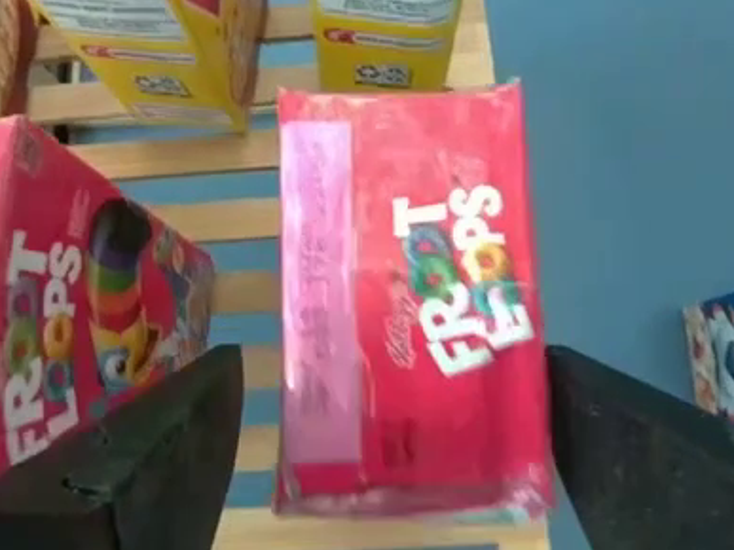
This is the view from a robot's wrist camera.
[INFO] sensor-to-upright red box at pixel (x=418, y=317) distance: 9.4cm
[INFO] point (x=623, y=471) observed depth: 8.2cm
[INFO] viewer distance to point (x=442, y=69): 18.9cm
[INFO] farther item, point (x=50, y=107) vs point (x=695, y=190): Point (x=695, y=190)
[INFO] spatial distance point (x=623, y=471) to the upright red box at pixel (x=418, y=317): 3.4cm
[INFO] measured depth of point (x=429, y=480): 9.1cm
